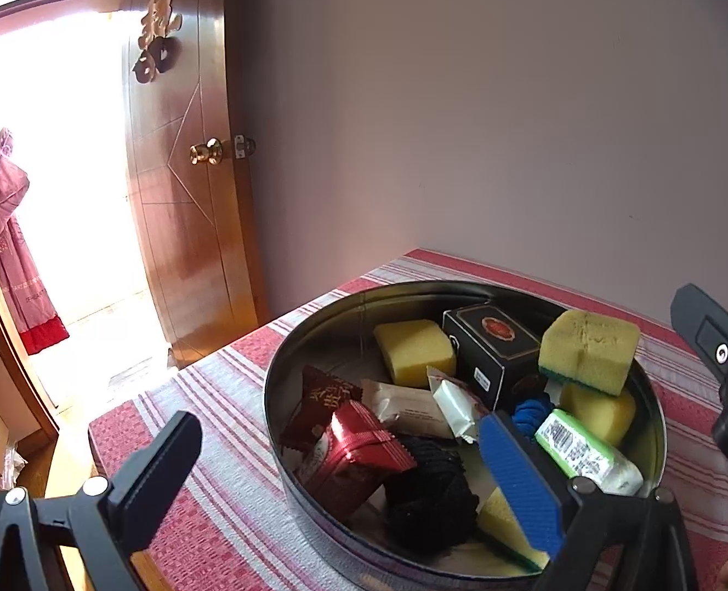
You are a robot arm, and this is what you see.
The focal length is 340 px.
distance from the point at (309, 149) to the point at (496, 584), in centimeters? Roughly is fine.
About 74 cm apart.
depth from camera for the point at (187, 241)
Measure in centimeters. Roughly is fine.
Looks like 89 cm.
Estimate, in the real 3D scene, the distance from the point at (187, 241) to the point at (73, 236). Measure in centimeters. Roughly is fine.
Looks like 161 cm.
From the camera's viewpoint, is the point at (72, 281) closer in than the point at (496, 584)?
no
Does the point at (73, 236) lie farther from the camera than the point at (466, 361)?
yes
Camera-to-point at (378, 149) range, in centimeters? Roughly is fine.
Approximately 58 cm.
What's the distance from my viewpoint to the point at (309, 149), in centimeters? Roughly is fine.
It's about 67 cm away.
